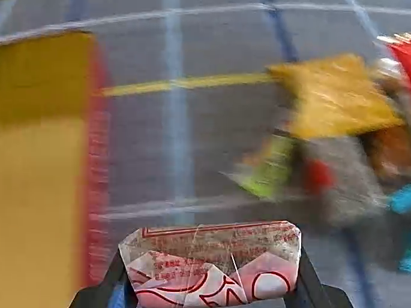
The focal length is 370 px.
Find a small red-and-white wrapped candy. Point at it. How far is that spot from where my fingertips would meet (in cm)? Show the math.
Where the fingertips would meet: at (211, 257), depth ≈ 13.1 cm
Small red-and-white wrapped candy: at (214, 268), depth ≈ 9.5 cm
Ahead = object depth − fingertip depth = 9.5 − 13.1 = -3.6 cm
Right of the fingertips ≈ 0.1 cm
Down from the fingertips ≈ -0.6 cm
Total distance = √(ahead² + right² + down²) = √((-3.6)² + 0.1² + (-0.6)²) = 3.7 cm
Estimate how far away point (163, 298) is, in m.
0.09
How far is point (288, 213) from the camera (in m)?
0.23
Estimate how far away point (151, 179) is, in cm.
24.1
